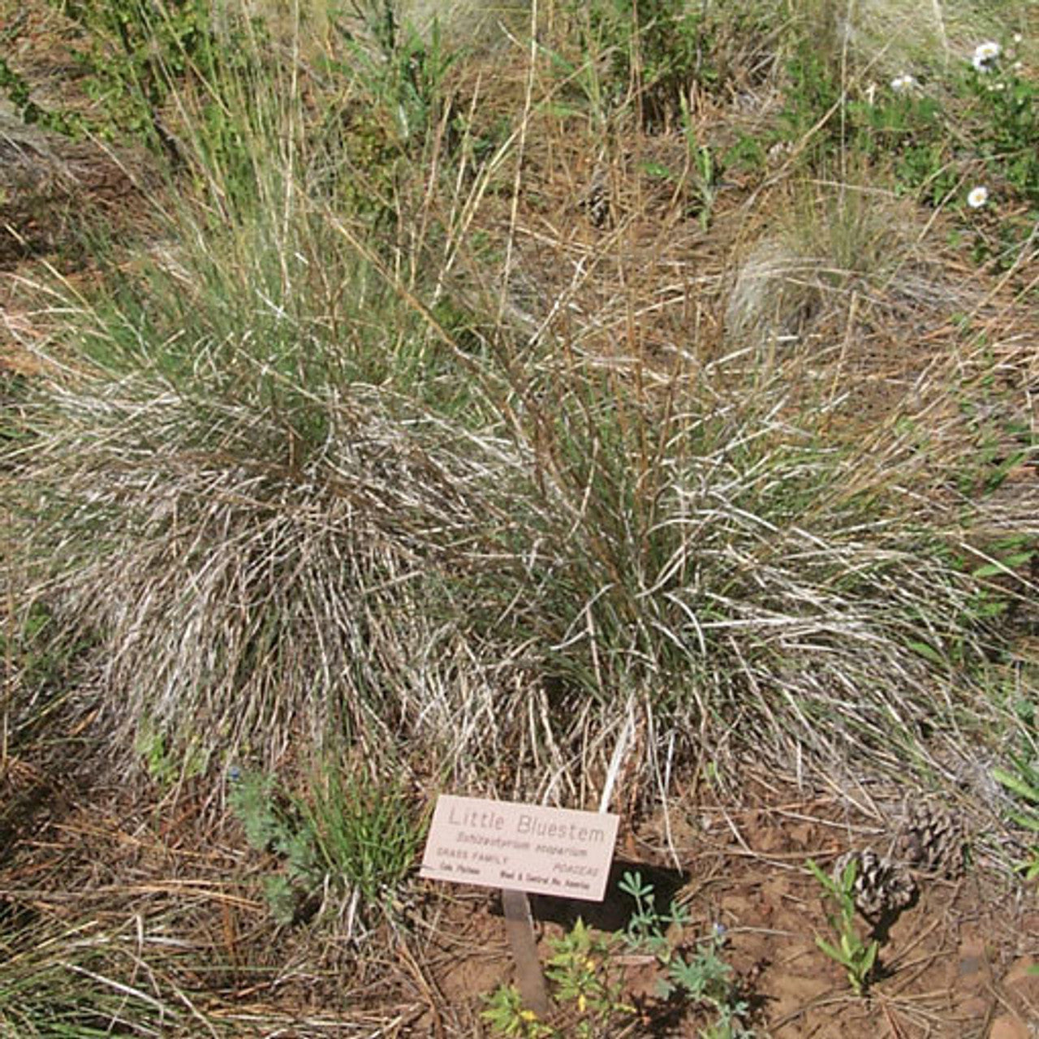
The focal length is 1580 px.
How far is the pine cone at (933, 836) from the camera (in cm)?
259.6
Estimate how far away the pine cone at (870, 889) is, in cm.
251.4
